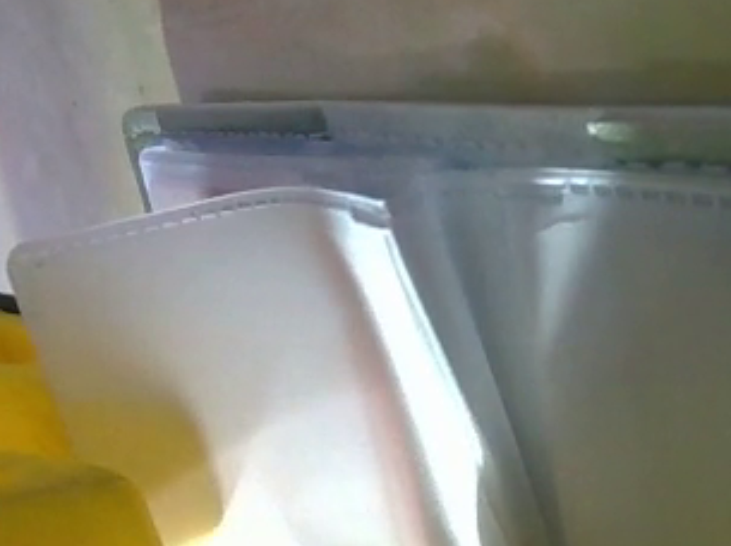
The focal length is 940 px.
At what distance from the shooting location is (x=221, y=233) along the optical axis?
98 millimetres

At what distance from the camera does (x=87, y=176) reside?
0.722 ft

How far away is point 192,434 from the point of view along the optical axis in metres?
0.106

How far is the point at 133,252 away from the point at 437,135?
3.5 cm

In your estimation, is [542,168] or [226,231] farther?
[226,231]

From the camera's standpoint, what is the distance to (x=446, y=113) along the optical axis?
8.2 cm

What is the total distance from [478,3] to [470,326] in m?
0.028

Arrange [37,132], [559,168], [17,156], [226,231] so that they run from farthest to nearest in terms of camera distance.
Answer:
[17,156] → [37,132] → [226,231] → [559,168]

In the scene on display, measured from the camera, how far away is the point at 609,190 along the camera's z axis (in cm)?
6.5

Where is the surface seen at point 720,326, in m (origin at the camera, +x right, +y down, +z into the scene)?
(0.024, 0.004, 0.061)

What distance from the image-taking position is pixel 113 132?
186 mm

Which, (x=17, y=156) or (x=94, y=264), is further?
(x=17, y=156)

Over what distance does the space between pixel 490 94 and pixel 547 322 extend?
2.0 centimetres

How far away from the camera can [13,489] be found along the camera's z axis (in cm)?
8.0

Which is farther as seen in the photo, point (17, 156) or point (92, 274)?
point (17, 156)

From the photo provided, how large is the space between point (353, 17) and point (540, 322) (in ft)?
0.121

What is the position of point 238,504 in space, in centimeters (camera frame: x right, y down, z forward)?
(-1.5, 2.7, 11.1)

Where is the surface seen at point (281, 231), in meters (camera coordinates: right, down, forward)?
(-0.008, -0.004, 0.098)

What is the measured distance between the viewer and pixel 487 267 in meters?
0.080

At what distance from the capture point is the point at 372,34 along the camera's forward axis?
0.296 ft

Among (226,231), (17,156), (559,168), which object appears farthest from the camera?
(17,156)

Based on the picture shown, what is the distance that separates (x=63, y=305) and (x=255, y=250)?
0.067 feet

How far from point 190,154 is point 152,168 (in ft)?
0.044
